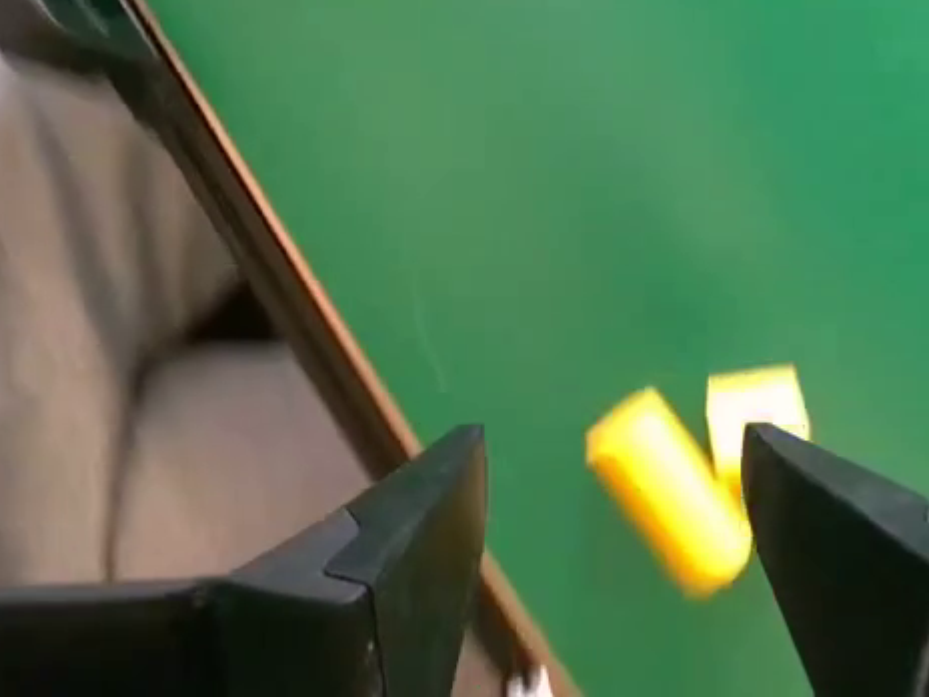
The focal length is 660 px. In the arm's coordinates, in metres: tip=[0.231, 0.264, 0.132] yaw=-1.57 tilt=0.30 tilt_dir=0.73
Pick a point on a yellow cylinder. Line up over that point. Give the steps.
Yellow cylinder: at (649, 463)
Spot straight below the gripper: (667, 341)
Offset right in the image ≈ -0.004 m
Offset up in the image ≈ -0.040 m
Image right, in the arm's axes = (cos(yaw), sin(yaw)) = (cos(-1.57), sin(-1.57)) = (0.001, -1.000)
Image up, in the arm's axes = (-sin(yaw), cos(yaw)) = (1.000, 0.001)
Move = offset right × image right + offset up × image up = -0.004 × (0.001, -1.000) + (-0.040) × (1.000, 0.001) = (-0.040, 0.004) m
Target = tip + move = (0.231, 0.264) + (-0.040, 0.004) = (0.191, 0.268) m
Length of the move = √((-0.040)² + 0.004²) = 0.040 m
Already lined up (within 0.02 m)? 0.040 ≥ 0.02, so no
